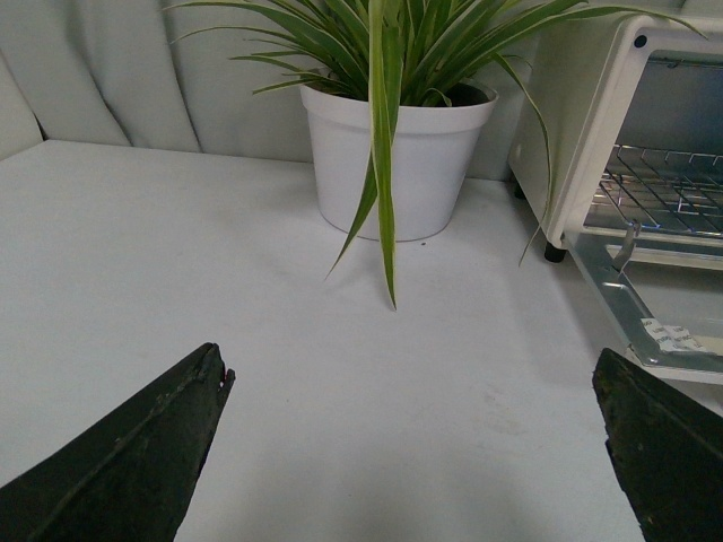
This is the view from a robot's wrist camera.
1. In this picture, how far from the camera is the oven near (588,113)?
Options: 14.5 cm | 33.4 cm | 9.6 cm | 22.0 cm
33.4 cm
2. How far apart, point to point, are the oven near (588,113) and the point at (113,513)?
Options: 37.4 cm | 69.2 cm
37.4 cm
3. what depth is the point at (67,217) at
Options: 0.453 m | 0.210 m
0.453 m
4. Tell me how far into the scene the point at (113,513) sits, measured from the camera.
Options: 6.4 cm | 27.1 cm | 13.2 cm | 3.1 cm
6.4 cm
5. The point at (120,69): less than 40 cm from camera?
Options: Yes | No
No
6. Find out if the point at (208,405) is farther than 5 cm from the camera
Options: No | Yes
Yes
